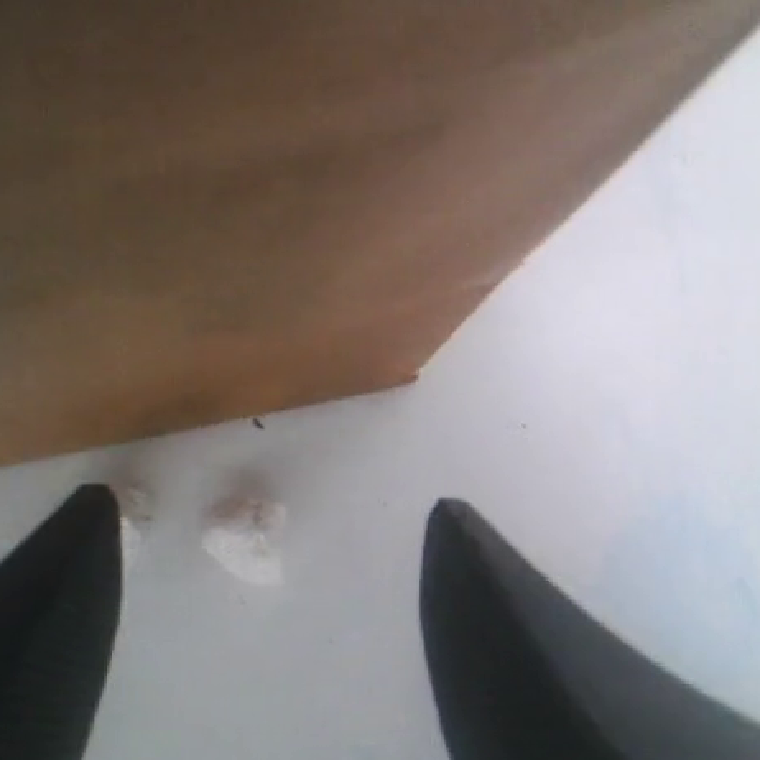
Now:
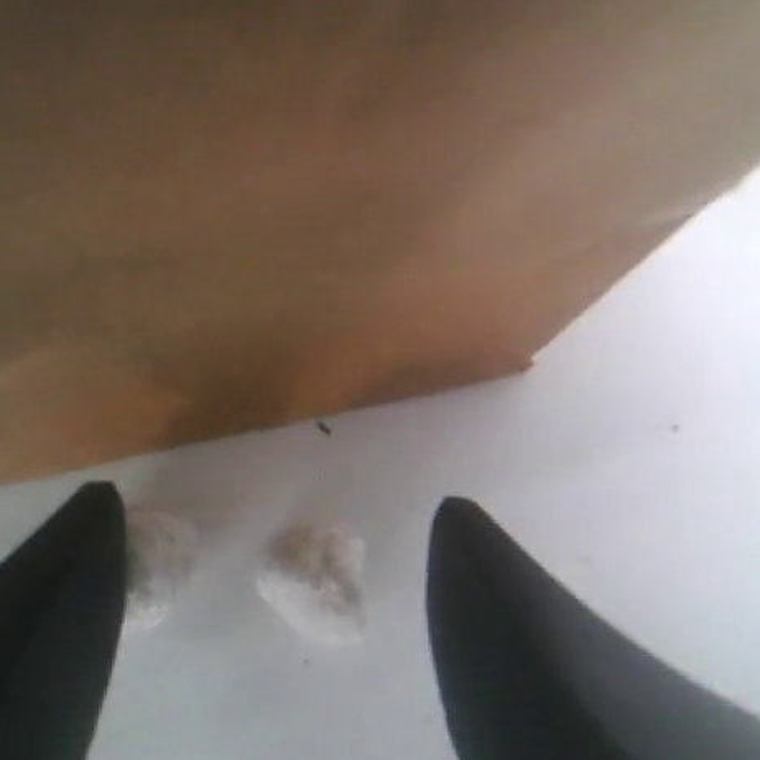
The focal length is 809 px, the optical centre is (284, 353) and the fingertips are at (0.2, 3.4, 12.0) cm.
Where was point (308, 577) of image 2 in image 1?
[242, 534]
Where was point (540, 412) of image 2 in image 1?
[423, 412]
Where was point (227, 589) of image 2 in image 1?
[180, 544]
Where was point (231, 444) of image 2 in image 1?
[184, 435]
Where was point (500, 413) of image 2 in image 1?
[393, 413]
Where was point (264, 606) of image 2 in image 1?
[208, 556]
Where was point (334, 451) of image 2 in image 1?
[265, 441]
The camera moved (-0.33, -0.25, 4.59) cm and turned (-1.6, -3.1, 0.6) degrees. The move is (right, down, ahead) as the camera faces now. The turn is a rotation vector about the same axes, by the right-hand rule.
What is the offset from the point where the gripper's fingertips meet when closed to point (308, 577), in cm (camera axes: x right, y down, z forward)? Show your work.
Match in image 1: (242, 534)
Lens distortion: small
Corrected for the turn = (242, 534) rotated by (1.6, 3.1, -0.6) degrees = (288, 510)
Disparity in y = 510 - 577 = -67 px
Pixels from centre = 510 - 353 = 157 px
Depth = (focal length * move down - pixels from centre * move ahead) / disparity = (809 * (-0.25) - 157 * 4.59) / (-67) = (-202.25 - 720.63) / (-67) = -922.88 / (-67) = 13.8 cm
Right of the camera = (x - centre x) * depth / focal length = (308 - 284) * 13.8 / 809 = 0.4 cm
Down from the camera = (y - centre y) * depth / focal length = (577 - 353) * 13.8 / 809 = 3.8 cm
Offset = (right, down, depth) - fingertips = (0.4, 3.8, 13.8) - (0.2, 3.4, 12.0) = (0.2, 0.4, 1.8) cm
Between the fingers? no
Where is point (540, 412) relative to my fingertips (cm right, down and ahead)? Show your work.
Match in image 1: (423, 412)
Lens distortion: small
Corrected for the turn = (423, 412) rotated by (1.6, 3.1, -0.6) degrees = (469, 388)
Disparity in x = 469 - 540 = -71 px
Pixels from centre = 469 - 284 = 185 px
Depth = (focal length * move right - pixels from centre * move ahead) / disparity = (809 * (-0.33) - 185 * 4.59) / (-71) = (-266.97 - 849.15) / (-71) = -1116.12 / (-71) = 15.7 cm
Right of the camera = (x - centre x) * depth / focal length = (540 - 284) * 15.7 / 809 = 5.0 cm
Down from the camera = (y - centre y) * depth / focal length = (412 - 353) * 15.7 / 809 = 1.1 cm
Offset = (right, down, depth) - fingertips = (5.0, 1.1, 15.7) - (0.2, 3.4, 12.0) = (4.8, -2.3, 3.7) cm
Between the fingers? no
